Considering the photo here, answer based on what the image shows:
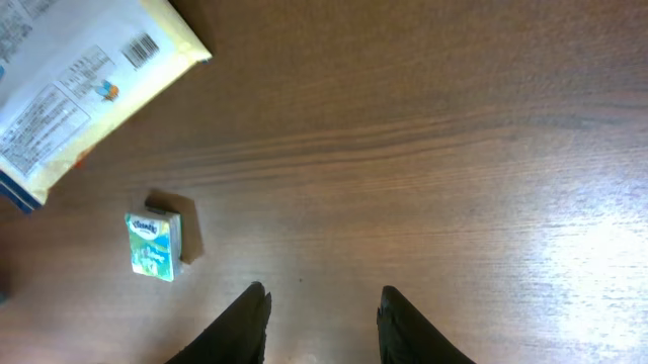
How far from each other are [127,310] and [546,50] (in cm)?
54.9

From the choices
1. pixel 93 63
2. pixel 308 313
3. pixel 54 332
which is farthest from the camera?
pixel 54 332

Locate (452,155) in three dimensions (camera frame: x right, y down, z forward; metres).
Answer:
(0.099, -0.020, 0.249)

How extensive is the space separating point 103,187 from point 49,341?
1.263ft

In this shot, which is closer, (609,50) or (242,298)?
(242,298)

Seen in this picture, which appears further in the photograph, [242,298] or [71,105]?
[71,105]

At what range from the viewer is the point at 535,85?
0.22m

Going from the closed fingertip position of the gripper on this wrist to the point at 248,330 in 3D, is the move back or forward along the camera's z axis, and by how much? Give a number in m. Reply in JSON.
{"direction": "back", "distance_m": 0.020}

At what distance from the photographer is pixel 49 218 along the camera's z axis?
0.43 metres

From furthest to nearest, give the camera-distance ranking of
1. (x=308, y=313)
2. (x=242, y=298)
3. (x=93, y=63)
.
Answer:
(x=308, y=313)
(x=93, y=63)
(x=242, y=298)

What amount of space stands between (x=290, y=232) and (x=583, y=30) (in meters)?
0.27

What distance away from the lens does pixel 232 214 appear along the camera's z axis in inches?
13.11

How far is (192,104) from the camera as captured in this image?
29.8 centimetres

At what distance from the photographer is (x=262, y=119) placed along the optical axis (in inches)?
11.16

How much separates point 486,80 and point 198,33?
22.6 cm

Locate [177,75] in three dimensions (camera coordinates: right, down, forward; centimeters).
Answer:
(-11.7, -8.7, 26.8)

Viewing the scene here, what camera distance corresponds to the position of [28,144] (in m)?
0.29

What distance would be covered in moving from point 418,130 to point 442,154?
2.6 cm

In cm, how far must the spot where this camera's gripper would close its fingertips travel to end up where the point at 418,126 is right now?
18.6

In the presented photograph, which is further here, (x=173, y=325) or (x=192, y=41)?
(x=173, y=325)

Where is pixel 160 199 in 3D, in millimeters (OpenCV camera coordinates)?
(-174, 20, 355)

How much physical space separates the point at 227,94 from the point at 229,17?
0.06m

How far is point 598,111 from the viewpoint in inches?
8.34

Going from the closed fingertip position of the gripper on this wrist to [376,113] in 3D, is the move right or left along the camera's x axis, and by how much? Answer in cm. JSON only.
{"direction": "right", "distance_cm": 4.3}

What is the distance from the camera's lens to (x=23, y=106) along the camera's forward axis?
27.6cm

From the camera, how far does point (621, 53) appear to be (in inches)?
7.78

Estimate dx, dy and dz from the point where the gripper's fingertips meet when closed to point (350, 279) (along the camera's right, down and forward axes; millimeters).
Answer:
(29, 61, 225)
